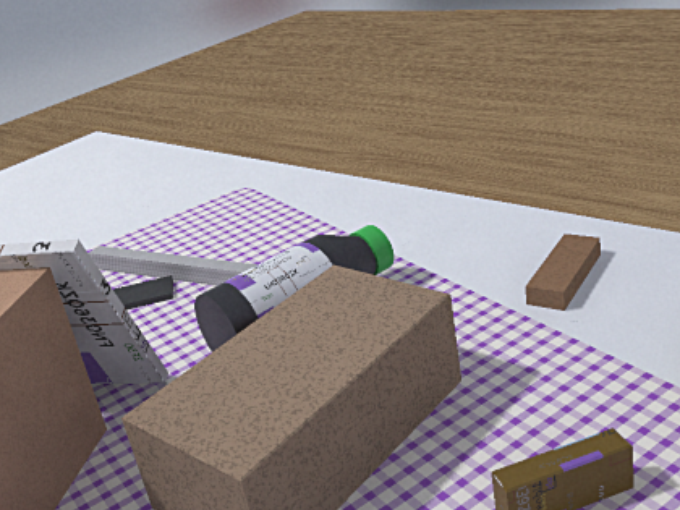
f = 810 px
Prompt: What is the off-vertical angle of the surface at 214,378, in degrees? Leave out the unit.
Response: 90

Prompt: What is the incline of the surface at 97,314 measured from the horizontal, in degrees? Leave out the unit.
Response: 69

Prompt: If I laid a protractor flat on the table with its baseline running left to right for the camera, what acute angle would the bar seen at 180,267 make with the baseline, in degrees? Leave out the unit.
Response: 28

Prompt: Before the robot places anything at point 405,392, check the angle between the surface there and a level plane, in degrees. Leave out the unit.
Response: 90

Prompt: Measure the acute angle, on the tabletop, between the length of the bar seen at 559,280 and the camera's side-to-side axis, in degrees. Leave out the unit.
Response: 57

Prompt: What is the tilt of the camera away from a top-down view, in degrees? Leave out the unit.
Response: 63

